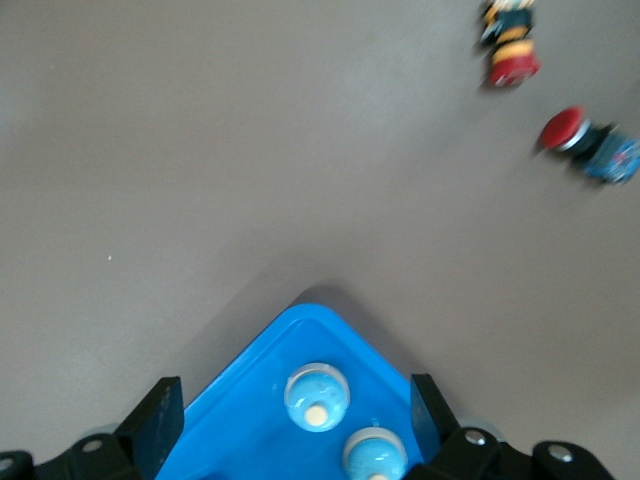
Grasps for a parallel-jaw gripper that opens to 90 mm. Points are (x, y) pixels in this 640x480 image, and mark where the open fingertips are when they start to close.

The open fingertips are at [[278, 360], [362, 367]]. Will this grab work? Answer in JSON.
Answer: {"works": false, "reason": "slips"}

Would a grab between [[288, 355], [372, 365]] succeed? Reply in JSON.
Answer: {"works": false, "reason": "misses"}

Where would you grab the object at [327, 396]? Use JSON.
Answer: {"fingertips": [[276, 390], [359, 395]]}

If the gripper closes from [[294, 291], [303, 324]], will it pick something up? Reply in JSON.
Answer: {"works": true}

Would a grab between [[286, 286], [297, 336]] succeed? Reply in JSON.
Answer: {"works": true}

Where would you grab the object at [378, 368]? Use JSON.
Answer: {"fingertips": [[278, 294], [287, 342]]}

